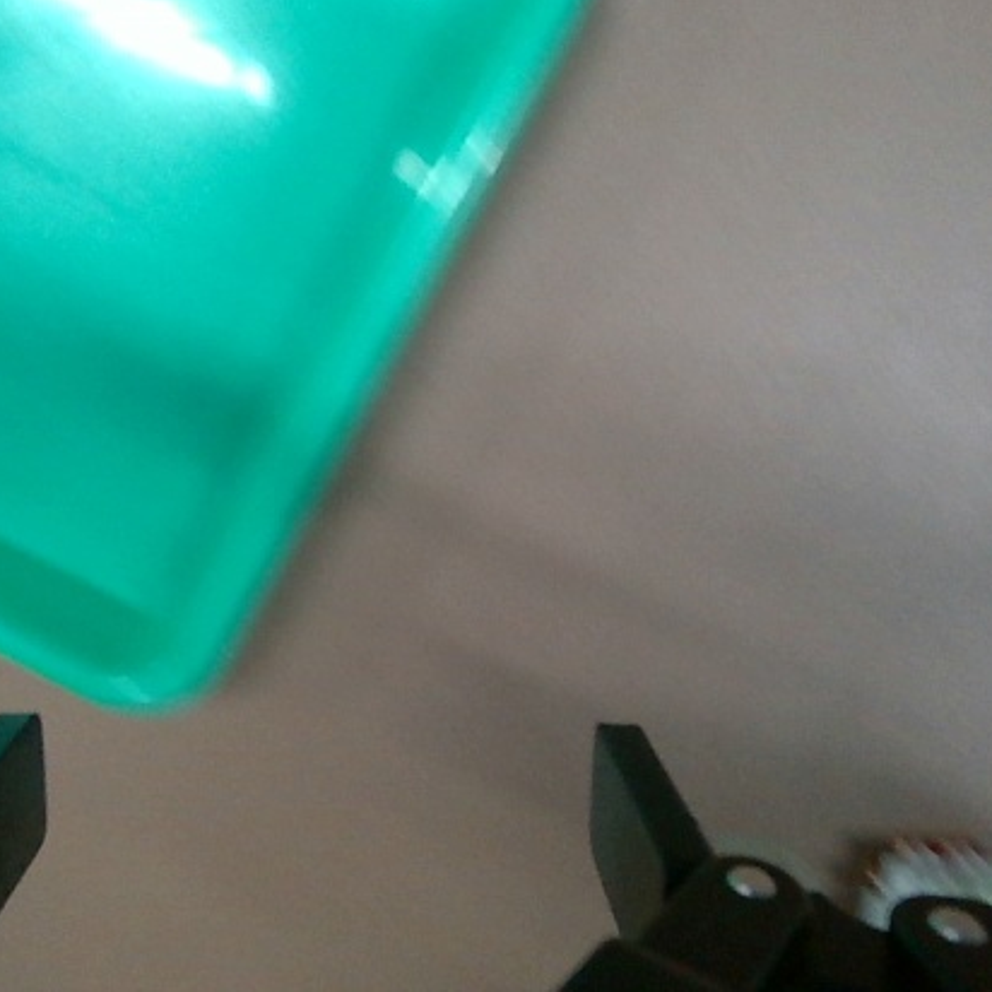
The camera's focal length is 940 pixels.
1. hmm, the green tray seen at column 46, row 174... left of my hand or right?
left
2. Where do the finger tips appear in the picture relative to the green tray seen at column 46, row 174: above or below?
below
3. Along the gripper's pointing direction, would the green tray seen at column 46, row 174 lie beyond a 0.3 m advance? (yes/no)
no
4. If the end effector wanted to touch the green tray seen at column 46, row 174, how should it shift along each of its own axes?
left 0.083 m, up 0.123 m and forward 0.108 m
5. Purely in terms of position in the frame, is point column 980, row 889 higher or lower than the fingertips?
lower
